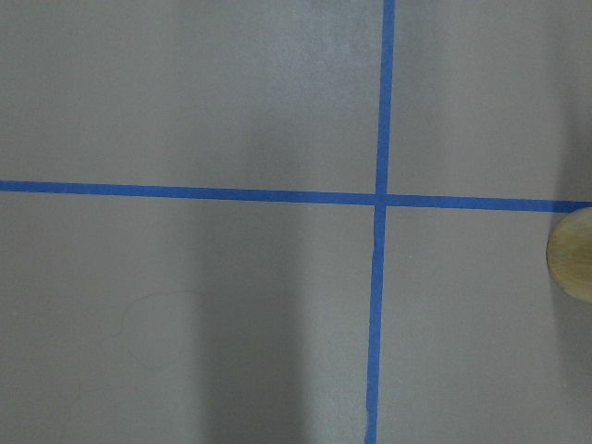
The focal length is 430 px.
[request] If I'm looking through this camera, how far away is pixel column 78, row 19, in cm? Answer in JSON.
[reply] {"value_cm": 40}
[request] Say the depth of pixel column 327, row 389. Answer in cm. Answer in JSON.
[reply] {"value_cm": 38}
[request] Pixel column 25, row 416 to pixel column 78, row 19, how far, in cm? Answer in JSON.
[reply] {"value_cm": 38}
[request] Pixel column 219, row 306 and pixel column 481, row 394: distance, in cm? Answer in JSON.
[reply] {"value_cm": 24}
[request] Tell me how far it is between pixel column 150, row 117 and pixel column 275, row 270. Answer in cm. Answer in JSON.
[reply] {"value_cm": 18}
